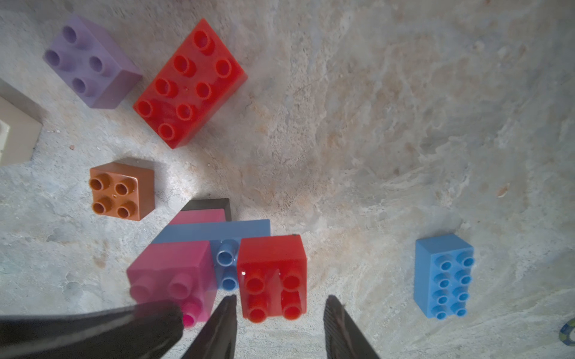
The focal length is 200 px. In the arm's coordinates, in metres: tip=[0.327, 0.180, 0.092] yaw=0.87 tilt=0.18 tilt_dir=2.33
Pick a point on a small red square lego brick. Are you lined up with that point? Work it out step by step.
Small red square lego brick: pixel (272, 259)
Spot straight below the gripper: (280, 305)
Gap right in the picture: about -0.003 m
Gap up in the picture: about 0.026 m
Picture right, in the arm's axes = (cos(yaw), sin(yaw)) = (cos(0.87), sin(0.87)) = (0.645, 0.764)
Picture up, in the arm's axes = (-sin(yaw), cos(yaw)) = (-0.764, 0.645)
Move = gap right * picture right + gap up * picture up = -0.003 * (0.645, 0.764) + 0.026 * (-0.764, 0.645) = (-0.022, 0.014) m
New position = tip + move = (0.327, 0.180) + (-0.022, 0.014) = (0.305, 0.194) m
Length of the move = sqrt((-0.022)^2 + 0.014^2) = 0.026 m
Lined up (within 0.02 m)? 0.026 >= 0.02, so no
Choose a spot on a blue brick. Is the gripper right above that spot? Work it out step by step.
Blue brick: pixel (444, 255)
Spot straight below the gripper: (280, 305)
Gap right in the picture: about 0.128 m
Gap up in the picture: about -0.012 m (as if seen from straight overhead; perspective puts the point's pixel above the landing spot)
Picture right, in the arm's axes = (cos(yaw), sin(yaw)) = (cos(0.87), sin(0.87)) = (0.645, 0.764)
Picture up, in the arm's axes = (-sin(yaw), cos(yaw)) = (-0.764, 0.645)
Move = gap right * picture right + gap up * picture up = 0.128 * (0.645, 0.764) + (-0.012) * (-0.764, 0.645) = (0.092, 0.090) m
New position = tip + move = (0.327, 0.180) + (0.092, 0.090) = (0.419, 0.270) m
Length of the move = sqrt(0.092^2 + 0.090^2) = 0.129 m
Lined up (within 0.02 m)? 0.129 >= 0.02, so no
